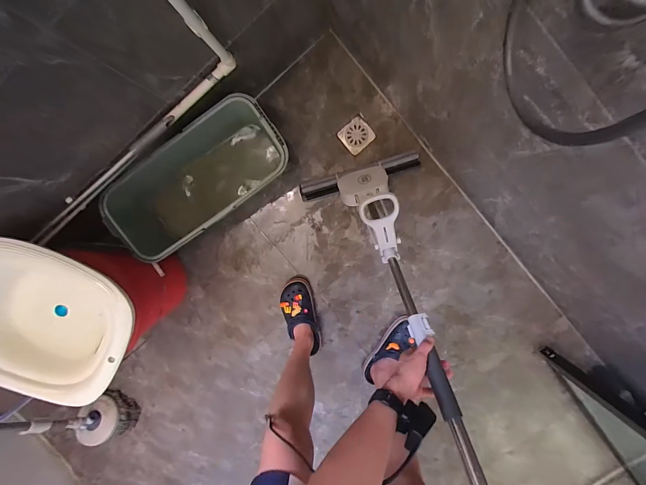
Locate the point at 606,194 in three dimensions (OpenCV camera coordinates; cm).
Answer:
(47.0, -8.0, 49.9)

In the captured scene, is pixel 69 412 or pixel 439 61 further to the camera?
pixel 69 412

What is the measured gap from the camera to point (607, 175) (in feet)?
1.539

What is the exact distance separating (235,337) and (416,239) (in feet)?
2.453

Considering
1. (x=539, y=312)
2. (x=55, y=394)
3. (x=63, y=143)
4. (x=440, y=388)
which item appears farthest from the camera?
(x=539, y=312)

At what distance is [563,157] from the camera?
20.63 inches

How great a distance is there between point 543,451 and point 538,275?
719 mm

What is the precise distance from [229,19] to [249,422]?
1.269m

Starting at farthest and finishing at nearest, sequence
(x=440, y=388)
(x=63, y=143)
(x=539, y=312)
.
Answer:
1. (x=539, y=312)
2. (x=63, y=143)
3. (x=440, y=388)

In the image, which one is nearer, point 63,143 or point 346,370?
point 63,143

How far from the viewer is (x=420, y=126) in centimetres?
91.2

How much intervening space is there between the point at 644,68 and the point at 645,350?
0.793 m

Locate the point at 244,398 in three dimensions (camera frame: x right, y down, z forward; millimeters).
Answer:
(-303, 599, 1161)

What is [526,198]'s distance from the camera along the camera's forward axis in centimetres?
72.1

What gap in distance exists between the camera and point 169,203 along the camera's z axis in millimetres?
947

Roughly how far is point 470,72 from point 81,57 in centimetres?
65.6

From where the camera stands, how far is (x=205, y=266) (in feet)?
3.549

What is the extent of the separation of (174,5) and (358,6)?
0.458 metres

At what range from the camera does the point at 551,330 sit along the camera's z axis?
3.513 feet

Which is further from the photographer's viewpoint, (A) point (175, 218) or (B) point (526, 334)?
(B) point (526, 334)

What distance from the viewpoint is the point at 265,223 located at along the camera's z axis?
1.034 m

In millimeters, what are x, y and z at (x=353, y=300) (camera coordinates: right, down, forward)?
(110, 204, 1071)

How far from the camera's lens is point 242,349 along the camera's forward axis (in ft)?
3.704
